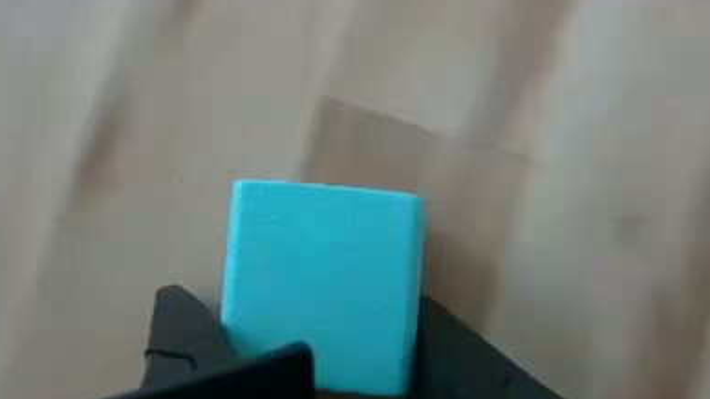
From where the picture was taken, the teal cube seen at (324, 286) is about 9.0 cm away.
From the viewpoint of this photo, the point at (361, 324) is 9.0 cm away.
The actual distance between the point at (476, 26) and the teal cube seen at (324, 286) is close to 6.5 cm.
The distance from the camera to the point at (63, 94) is 11.8 cm.
The camera sees the point at (496, 143) at a depth of 11.9 cm.
Seen from the camera, the point at (311, 30) lies at a depth of 12.1 cm.
Looking through the camera, the point at (604, 22) is about 12.3 cm away.
